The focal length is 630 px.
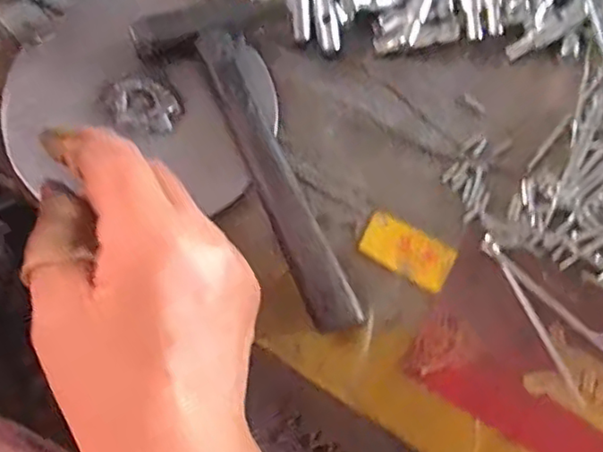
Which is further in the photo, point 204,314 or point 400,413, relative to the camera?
point 400,413

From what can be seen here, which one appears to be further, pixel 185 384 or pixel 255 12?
pixel 255 12

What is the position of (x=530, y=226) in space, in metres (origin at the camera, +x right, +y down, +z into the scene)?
(0.118, 0.000, 0.323)

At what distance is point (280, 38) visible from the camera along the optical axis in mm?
336

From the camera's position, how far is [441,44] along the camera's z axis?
35.2 cm

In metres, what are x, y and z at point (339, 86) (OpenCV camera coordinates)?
(0.020, -0.074, 0.335)

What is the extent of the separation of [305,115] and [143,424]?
0.581 feet

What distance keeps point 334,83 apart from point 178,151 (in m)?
0.09

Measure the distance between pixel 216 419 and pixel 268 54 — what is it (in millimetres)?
192

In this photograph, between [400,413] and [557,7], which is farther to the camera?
[557,7]

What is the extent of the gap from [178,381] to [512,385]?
0.16 metres

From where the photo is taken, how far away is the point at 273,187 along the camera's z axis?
305 mm

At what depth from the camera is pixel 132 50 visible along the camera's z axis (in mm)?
311

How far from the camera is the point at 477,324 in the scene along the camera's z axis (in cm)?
30.2

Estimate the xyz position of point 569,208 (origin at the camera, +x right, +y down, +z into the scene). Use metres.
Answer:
(0.140, -0.009, 0.327)

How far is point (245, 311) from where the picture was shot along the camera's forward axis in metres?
0.25

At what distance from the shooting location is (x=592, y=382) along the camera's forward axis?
0.974 feet

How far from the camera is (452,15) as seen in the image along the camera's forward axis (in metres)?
0.35

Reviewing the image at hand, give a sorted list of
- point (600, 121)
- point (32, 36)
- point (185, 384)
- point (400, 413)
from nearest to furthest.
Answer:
1. point (185, 384)
2. point (400, 413)
3. point (32, 36)
4. point (600, 121)

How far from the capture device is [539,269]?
31.6cm

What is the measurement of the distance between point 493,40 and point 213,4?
15.8 centimetres

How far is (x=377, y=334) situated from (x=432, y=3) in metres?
0.18

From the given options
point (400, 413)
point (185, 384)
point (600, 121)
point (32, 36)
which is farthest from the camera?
point (600, 121)
